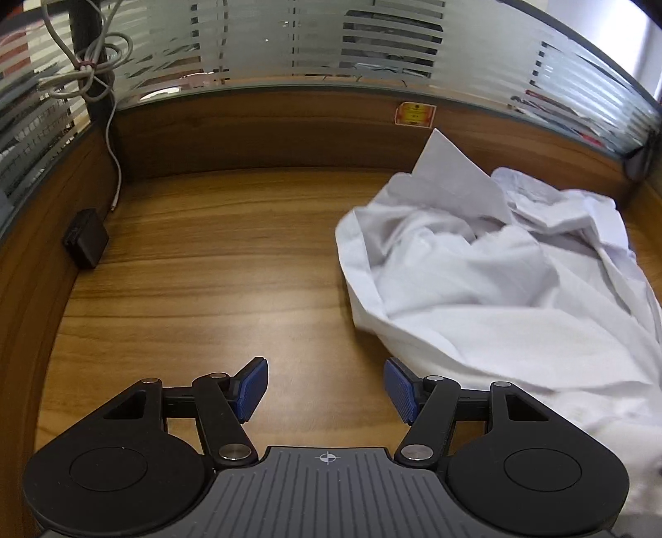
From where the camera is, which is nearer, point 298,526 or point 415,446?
point 298,526

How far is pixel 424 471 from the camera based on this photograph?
50mm

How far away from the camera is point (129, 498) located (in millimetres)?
38

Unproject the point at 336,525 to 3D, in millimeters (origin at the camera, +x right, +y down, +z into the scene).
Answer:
(1, 39, 38)

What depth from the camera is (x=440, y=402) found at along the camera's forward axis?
3.02 inches

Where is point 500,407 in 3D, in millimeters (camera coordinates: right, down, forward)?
(46, 34, 69)

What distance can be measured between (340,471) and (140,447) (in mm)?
43

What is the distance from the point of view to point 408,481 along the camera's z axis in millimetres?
48

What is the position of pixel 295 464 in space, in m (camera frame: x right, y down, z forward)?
(-0.006, 0.035, 0.052)

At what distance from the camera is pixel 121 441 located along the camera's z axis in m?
0.051

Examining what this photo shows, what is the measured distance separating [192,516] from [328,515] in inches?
0.91

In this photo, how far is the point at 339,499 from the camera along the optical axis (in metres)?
0.043

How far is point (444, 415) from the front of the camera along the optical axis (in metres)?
0.071

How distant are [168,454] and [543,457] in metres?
0.080

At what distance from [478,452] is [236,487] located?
0.163ft

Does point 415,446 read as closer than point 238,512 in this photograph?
No

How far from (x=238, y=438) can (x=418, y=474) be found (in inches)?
1.57

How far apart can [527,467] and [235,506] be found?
0.187 feet

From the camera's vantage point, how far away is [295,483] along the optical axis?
0.152 feet

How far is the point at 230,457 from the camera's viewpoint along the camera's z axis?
55mm
